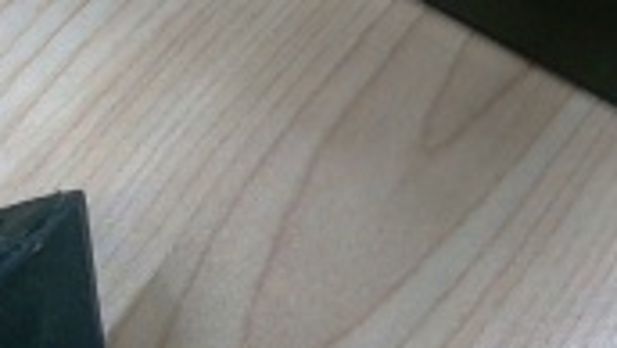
The camera's distance to pixel [227, 163] comes out to 4.3 in.
Pixel [260, 148] is at a depth of 4.3 in.
From where the picture was taken, pixel [432, 199] is about 4.1 in away.
Pixel [385, 339] lies at roughly 3.8 in from the camera.
Pixel [346, 213] sits 4.1 in from the camera.
Taking depth into account, pixel [346, 213] and pixel [227, 163] are 0.7 in apart.
Along the camera's viewing axis, pixel [278, 141] is 4.4 in out.
Pixel [338, 331] appears at a camera distance of 3.8 in.
